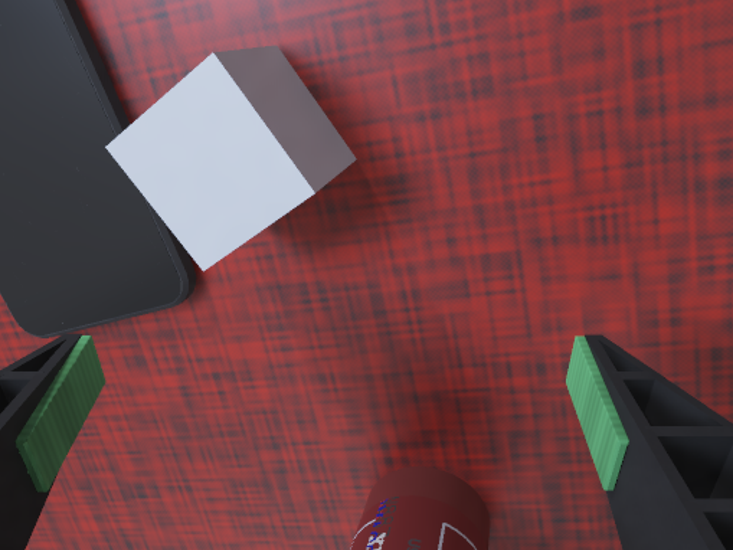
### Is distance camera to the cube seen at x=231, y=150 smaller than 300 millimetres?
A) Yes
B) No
A

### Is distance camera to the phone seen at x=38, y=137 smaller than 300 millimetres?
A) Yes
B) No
A

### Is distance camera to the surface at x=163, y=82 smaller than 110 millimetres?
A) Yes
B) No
B

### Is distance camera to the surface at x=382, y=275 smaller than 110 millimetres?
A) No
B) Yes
A

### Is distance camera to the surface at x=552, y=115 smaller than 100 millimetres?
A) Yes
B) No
B

